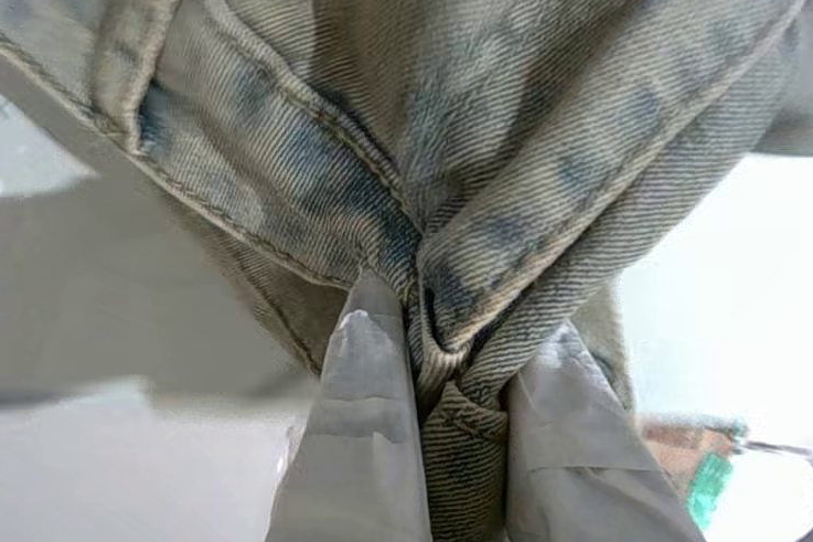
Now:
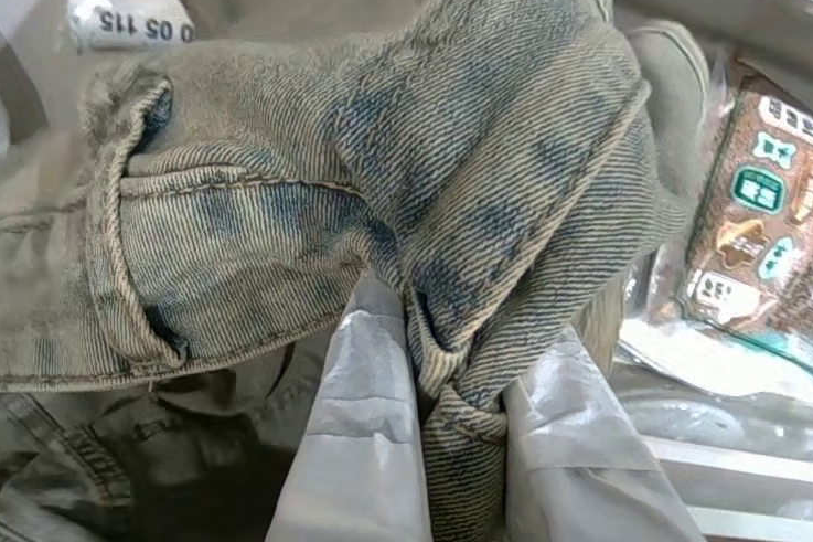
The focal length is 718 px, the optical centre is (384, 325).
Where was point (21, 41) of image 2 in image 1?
out of view
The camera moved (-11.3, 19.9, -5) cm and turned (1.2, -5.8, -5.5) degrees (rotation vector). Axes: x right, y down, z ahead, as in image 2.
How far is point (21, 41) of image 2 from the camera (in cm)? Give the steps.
Match in image 1: out of view, so can't triangulate
Estimated depth ≈ 43.9 cm
